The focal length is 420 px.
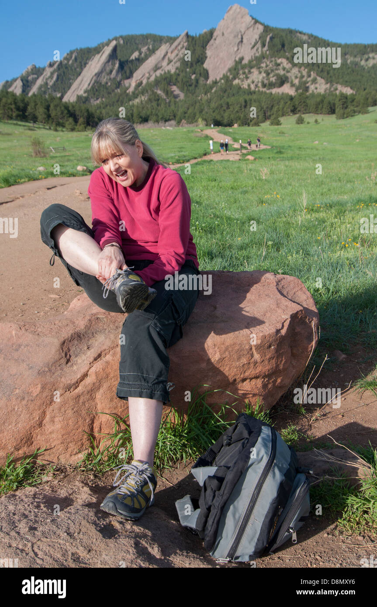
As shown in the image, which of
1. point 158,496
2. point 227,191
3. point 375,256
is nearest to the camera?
point 158,496

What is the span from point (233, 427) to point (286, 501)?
0.48m

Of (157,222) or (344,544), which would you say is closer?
(344,544)

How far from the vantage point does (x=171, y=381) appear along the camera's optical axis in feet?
9.05

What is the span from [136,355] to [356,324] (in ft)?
9.36

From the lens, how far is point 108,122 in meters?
2.84

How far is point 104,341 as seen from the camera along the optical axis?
270cm

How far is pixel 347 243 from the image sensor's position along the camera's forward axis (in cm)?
621

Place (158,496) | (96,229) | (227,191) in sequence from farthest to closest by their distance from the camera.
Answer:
(227,191) > (96,229) > (158,496)

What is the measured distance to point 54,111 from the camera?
53531mm

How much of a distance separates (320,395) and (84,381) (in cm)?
194

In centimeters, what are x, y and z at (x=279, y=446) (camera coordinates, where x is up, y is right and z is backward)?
(-75, 47, -217)

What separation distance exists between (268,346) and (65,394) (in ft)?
4.46

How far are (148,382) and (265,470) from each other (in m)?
0.72

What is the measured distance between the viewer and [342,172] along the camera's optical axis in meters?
15.4

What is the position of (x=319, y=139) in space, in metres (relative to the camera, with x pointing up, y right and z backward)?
(14.80, 11.83, -37.53)

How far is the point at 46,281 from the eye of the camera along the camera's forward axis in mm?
5617

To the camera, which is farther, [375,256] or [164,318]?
[375,256]

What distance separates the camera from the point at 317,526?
2178 mm

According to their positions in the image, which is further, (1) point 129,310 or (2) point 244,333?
(2) point 244,333

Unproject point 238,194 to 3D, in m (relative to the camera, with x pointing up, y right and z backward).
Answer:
(2.83, 1.30, -10.84)

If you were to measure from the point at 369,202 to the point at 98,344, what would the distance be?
863 centimetres

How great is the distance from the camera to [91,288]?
2824 mm
